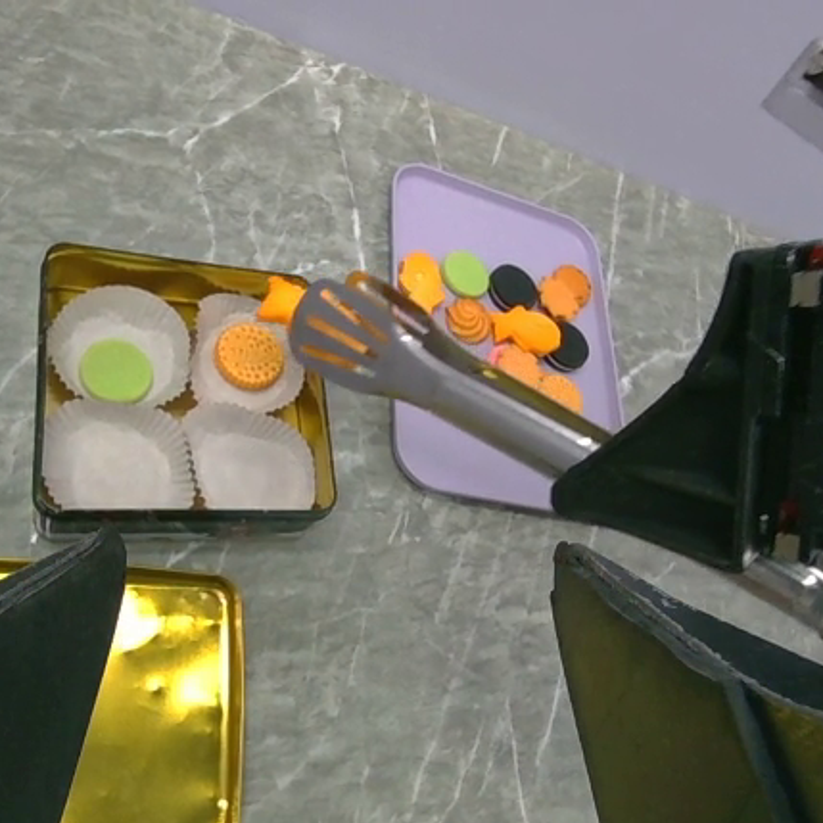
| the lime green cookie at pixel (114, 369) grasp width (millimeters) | 44 |
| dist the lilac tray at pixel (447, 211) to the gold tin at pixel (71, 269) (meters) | 0.346 |
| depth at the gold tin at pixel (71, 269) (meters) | 0.455 |
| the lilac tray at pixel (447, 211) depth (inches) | 26.3 |
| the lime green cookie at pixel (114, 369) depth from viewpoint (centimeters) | 46.9 |
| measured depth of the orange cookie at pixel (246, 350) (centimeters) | 51.2 |
